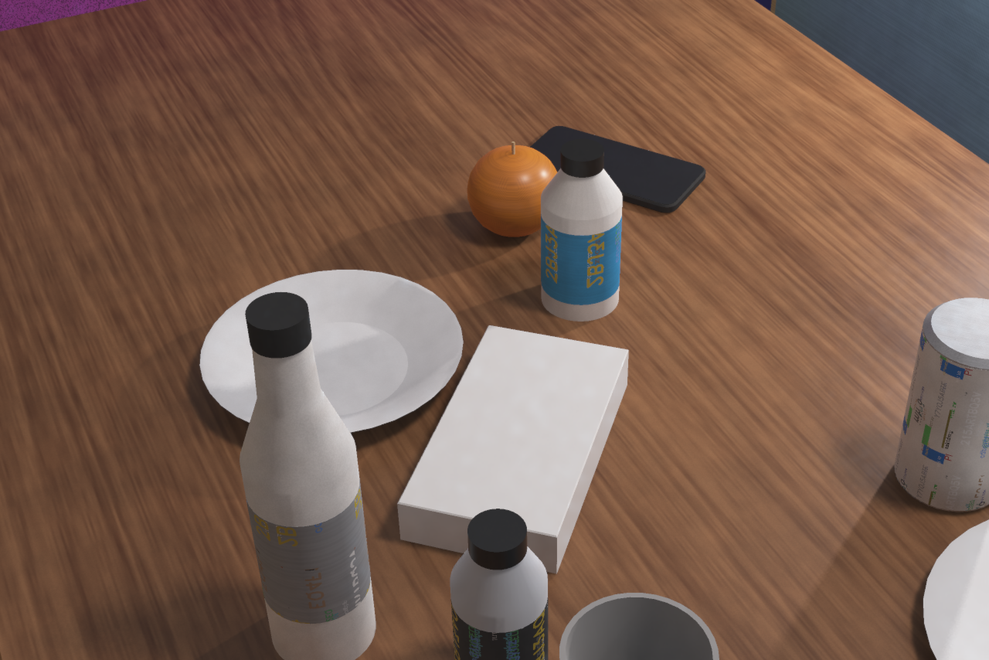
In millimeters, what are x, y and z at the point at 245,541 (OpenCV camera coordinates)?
(-153, 130, 886)

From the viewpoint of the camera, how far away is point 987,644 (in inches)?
31.54

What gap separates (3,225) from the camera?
3.829 ft

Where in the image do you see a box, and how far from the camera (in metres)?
(517,441), 0.903 metres

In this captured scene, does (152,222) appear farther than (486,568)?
Yes

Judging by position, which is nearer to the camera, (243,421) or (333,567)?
(333,567)

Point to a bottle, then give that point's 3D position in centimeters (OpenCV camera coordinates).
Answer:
(304, 495), at (-9.5, 8.3, 72.2)

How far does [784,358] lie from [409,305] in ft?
0.886

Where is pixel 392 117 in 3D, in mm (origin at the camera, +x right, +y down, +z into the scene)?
(-91, -189, 1288)

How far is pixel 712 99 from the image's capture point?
51.19 inches

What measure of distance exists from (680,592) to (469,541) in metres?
0.180

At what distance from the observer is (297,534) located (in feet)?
2.424

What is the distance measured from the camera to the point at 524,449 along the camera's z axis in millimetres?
897

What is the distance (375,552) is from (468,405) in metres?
0.116

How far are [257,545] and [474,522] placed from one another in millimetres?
121

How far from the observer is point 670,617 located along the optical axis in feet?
2.377

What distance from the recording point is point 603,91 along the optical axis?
131.6cm

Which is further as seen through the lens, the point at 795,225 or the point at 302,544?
the point at 795,225

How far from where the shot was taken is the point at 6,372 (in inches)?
40.13
